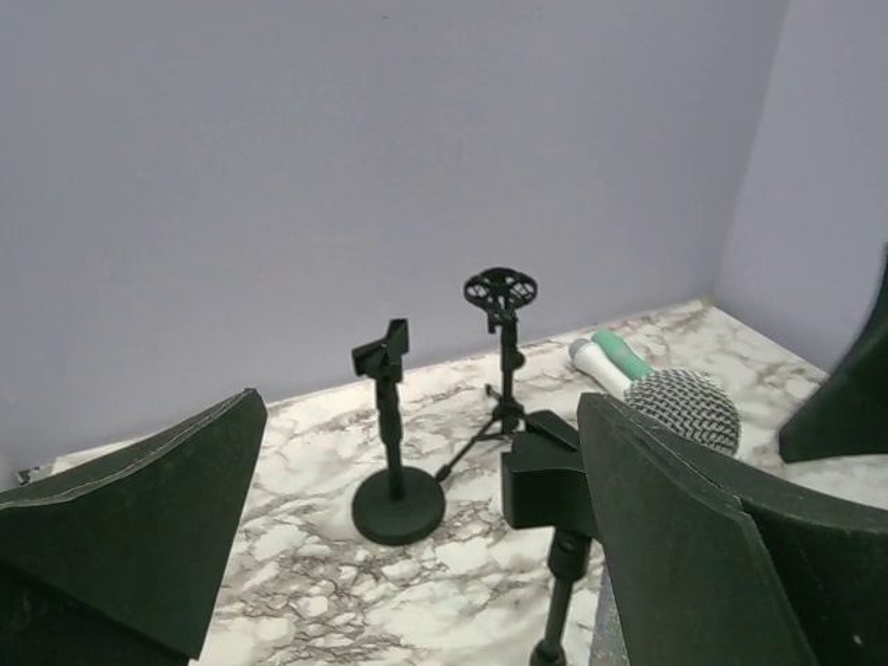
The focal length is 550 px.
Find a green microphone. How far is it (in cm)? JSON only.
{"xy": [615, 347], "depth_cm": 84.9}
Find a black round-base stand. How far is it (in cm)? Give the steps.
Location: (386, 521)
Endpoints: (353, 511), (444, 501)
Apparent size = √((444 − 353)² + (511 − 501)²) = 92 px
Actual size ≈ 10.4 cm
Depth = focal length × actual size ÷ apparent size = 550 × 10.4 ÷ 92 = 62.2 cm
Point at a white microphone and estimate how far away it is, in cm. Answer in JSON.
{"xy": [587, 357], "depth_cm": 83.6}
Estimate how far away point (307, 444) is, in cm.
73.4
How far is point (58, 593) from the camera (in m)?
0.069
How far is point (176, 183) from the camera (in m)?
0.631
